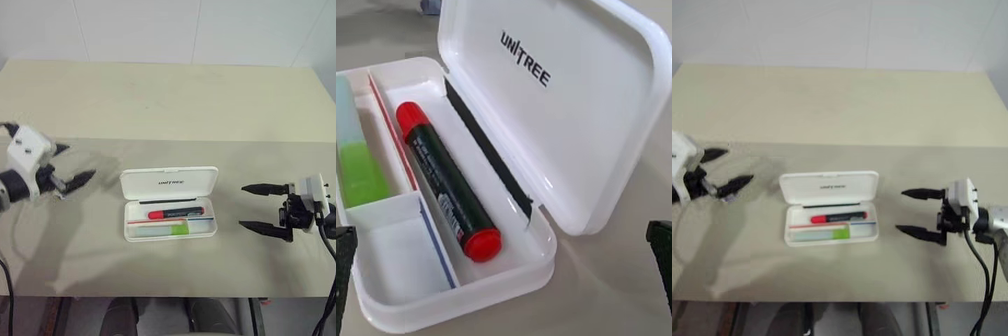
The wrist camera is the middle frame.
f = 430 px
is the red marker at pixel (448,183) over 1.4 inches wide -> No.
